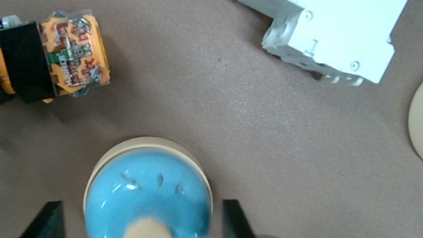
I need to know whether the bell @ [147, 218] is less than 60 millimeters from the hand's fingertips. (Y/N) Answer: Y.
